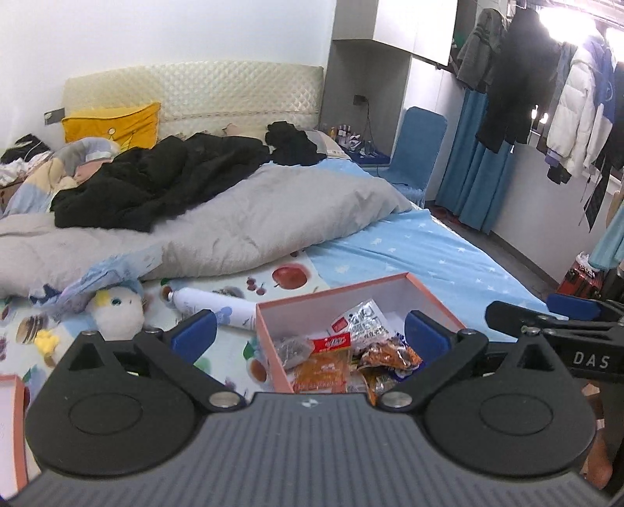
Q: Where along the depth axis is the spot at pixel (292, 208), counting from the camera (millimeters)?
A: 842mm
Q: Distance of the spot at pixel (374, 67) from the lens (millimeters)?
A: 1936mm
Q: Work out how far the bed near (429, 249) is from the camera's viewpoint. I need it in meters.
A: 0.925m
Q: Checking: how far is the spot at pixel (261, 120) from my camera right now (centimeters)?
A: 188.0cm
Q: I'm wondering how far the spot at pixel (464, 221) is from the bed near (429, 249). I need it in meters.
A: 1.749m
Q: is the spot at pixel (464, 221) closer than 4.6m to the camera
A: Yep
